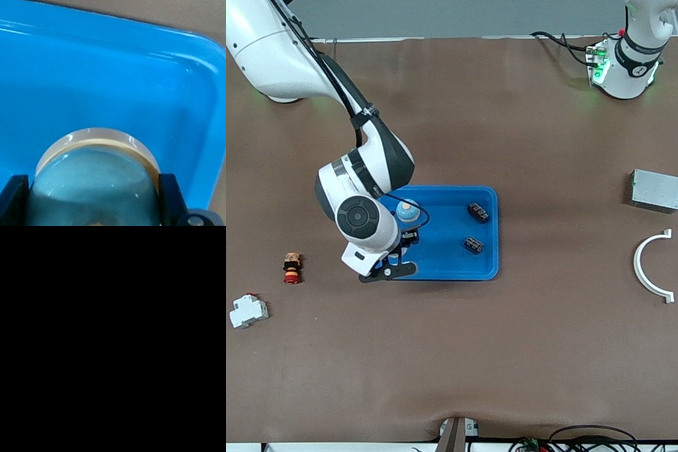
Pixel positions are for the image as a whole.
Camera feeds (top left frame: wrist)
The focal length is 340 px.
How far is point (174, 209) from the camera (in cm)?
12.3
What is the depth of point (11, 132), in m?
0.232
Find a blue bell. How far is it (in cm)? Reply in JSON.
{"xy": [93, 205], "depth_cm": 12.4}
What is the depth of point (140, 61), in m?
0.215
